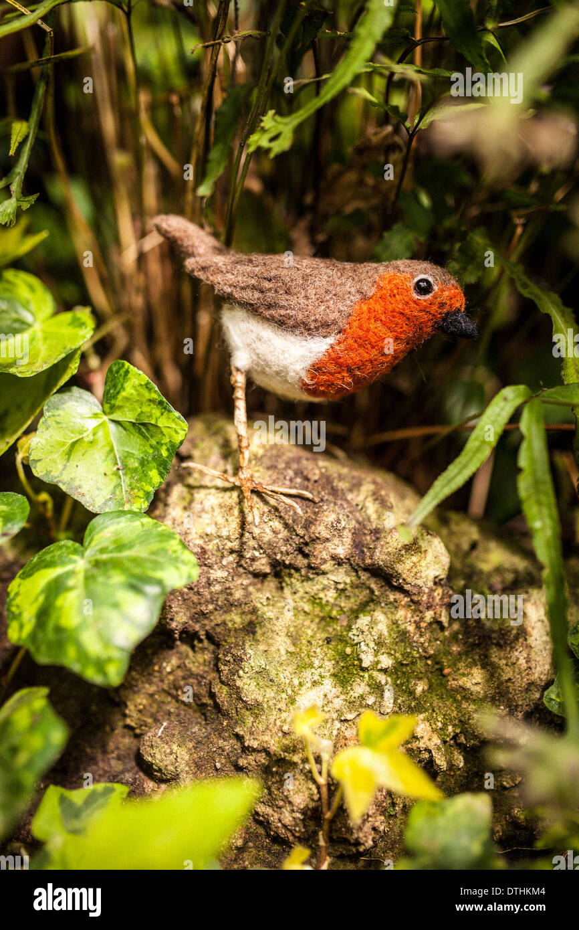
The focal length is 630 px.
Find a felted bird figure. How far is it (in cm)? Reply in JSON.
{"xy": [312, 326], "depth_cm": 25.6}
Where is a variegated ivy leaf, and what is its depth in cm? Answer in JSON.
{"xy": [148, 826], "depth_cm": 17.6}
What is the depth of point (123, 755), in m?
0.27
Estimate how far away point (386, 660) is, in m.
0.26
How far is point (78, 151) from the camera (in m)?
0.36
